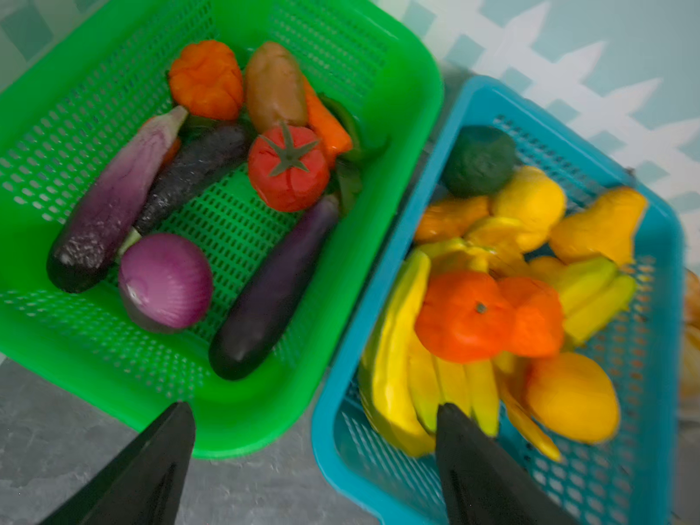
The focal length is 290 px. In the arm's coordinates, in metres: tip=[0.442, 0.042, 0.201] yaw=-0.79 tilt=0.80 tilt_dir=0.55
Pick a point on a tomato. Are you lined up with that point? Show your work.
Tomato: pixel (287, 162)
Where the gripper would land if lowered straight down: (271, 386)
Offset right in the image ≈ 0.009 m
Offset up in the image ≈ 0.167 m
Image right, in the arm's axes = (cos(yaw), sin(yaw)) = (cos(-0.79), sin(-0.79)) = (0.704, -0.710)
Image up, in the arm's axes = (-sin(yaw), cos(yaw)) = (0.710, 0.704)
Move = offset right * image right + offset up * image up = 0.009 * (0.704, -0.710) + 0.167 * (0.710, 0.704) = (0.125, 0.111) m
Goal = tip + move = (0.442, 0.042) + (0.125, 0.111) = (0.567, 0.153) m
Distance to move = sqrt(0.125^2 + 0.111^2) = 0.167 m
Lined up (within 0.02 m)? 0.167 >= 0.02, so no
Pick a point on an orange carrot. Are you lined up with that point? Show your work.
Orange carrot: pixel (337, 143)
Where the gripper would land if lowered straight down: (271, 386)
Offset right in the image ≈ 0.064 m
Offset up in the image ≈ 0.212 m
Image right, in the arm's axes = (cos(yaw), sin(yaw)) = (cos(-0.79), sin(-0.79)) = (0.704, -0.710)
Image up, in the arm's axes = (-sin(yaw), cos(yaw)) = (0.710, 0.704)
Move = offset right * image right + offset up * image up = 0.064 * (0.704, -0.710) + 0.212 * (0.710, 0.704) = (0.196, 0.104) m
Goal = tip + move = (0.442, 0.042) + (0.196, 0.104) = (0.638, 0.146) m
Distance to move = sqrt(0.196^2 + 0.104^2) = 0.222 m
Lined up (within 0.02 m)? 0.222 >= 0.02, so no
